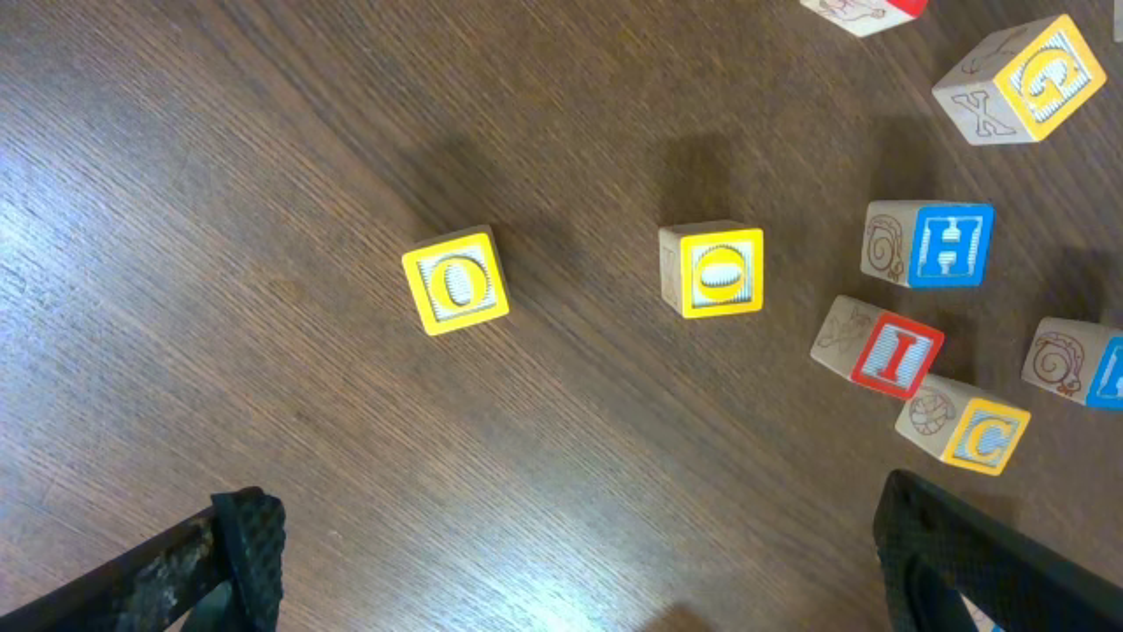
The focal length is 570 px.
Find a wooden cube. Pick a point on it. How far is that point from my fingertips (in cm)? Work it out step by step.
Where the fingertips would meet: at (555, 519), depth ≈ 9.5 cm
Wooden cube: at (1027, 78), depth ≈ 19.4 cm
Ahead = object depth - fingertip depth = 19.4 - 9.5 = 9.9 cm
Right of the fingertips ≈ 16.2 cm
Down from the fingertips ≈ -11.6 cm
Distance = √(ahead² + right² + down²) = √(9.9² + 16.2² + (-11.6)²) = 22.2 cm
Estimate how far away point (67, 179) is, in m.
0.207
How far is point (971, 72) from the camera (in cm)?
20.9
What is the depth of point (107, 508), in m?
0.240
